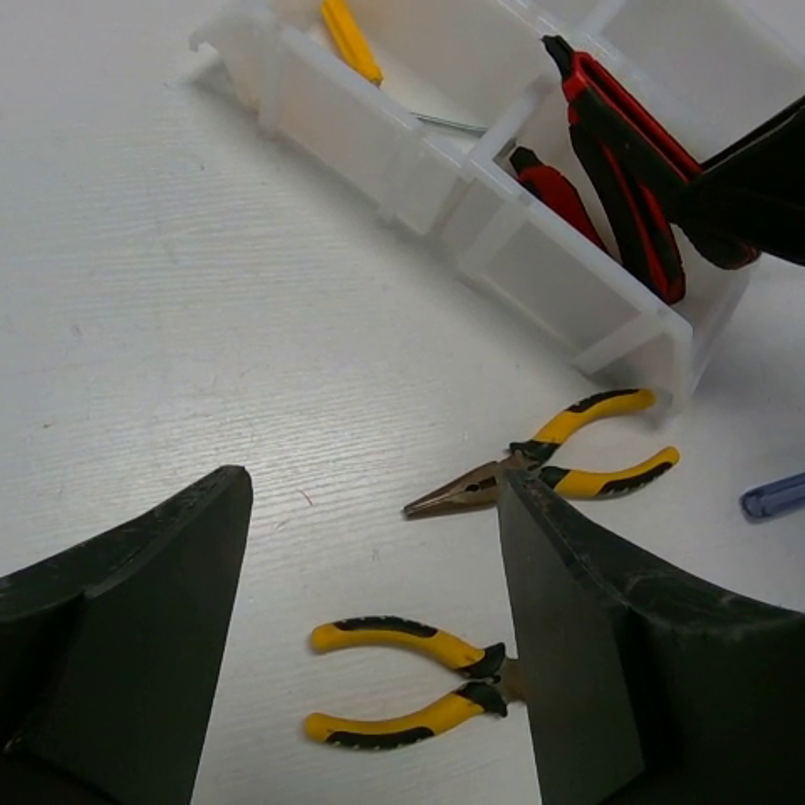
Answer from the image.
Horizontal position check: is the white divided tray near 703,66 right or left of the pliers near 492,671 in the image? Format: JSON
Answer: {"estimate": "right"}
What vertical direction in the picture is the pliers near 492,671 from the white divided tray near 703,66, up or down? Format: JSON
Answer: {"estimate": "down"}
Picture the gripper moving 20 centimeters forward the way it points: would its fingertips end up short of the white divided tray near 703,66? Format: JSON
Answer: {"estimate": true}
